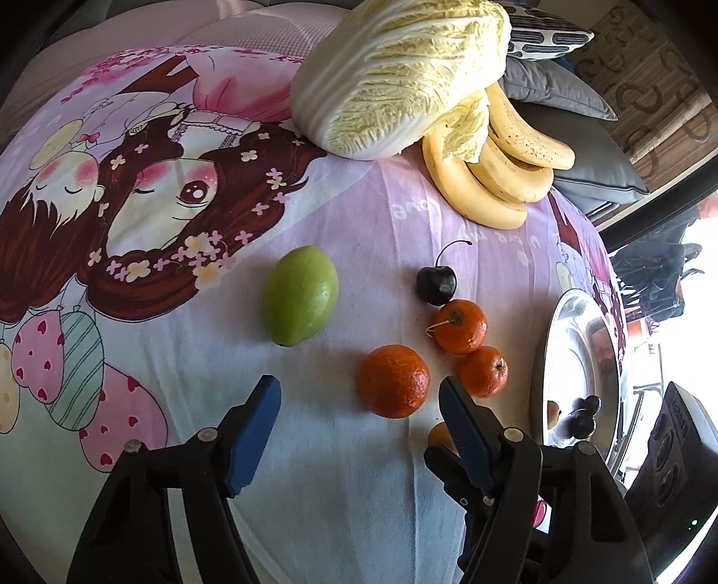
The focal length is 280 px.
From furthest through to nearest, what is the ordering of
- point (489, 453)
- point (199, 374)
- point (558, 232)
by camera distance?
1. point (558, 232)
2. point (199, 374)
3. point (489, 453)

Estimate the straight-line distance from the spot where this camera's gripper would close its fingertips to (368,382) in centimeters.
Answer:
1.0

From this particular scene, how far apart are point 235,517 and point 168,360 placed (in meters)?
0.092

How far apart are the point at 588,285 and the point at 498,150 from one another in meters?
0.286

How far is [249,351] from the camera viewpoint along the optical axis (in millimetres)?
138

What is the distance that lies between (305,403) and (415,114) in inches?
7.20

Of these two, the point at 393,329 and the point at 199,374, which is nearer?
the point at 199,374

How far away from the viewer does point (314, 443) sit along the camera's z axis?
135 millimetres

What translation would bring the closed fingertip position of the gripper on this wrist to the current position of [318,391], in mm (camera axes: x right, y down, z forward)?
(-21, 11, 15)

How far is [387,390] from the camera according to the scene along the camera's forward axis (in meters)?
0.131

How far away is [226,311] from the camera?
0.139m

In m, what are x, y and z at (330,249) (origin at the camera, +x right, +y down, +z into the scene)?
(-0.018, -0.038, 0.172)

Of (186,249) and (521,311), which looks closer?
(186,249)

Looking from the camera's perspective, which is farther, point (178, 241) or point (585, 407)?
point (585, 407)

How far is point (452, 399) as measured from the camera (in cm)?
10.2

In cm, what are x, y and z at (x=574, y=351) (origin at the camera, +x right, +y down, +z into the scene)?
(26.1, 5.1, 25.4)

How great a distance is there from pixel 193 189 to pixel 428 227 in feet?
0.580

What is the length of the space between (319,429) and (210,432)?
0.075 meters

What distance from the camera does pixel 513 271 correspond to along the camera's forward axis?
23.6 cm

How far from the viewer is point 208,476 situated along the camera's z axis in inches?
2.16

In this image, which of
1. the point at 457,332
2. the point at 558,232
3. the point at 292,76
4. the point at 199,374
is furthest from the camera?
the point at 558,232

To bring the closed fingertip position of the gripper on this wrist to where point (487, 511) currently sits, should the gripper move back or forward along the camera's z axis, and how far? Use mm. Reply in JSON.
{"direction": "back", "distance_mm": 41}

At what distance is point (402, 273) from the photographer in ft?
0.609

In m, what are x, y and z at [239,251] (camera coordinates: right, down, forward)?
(-0.071, -0.034, 0.151)

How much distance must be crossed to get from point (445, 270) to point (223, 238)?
0.144m

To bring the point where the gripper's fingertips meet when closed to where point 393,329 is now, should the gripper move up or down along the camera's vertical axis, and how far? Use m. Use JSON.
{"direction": "up", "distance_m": 0.022}

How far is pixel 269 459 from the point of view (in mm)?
124
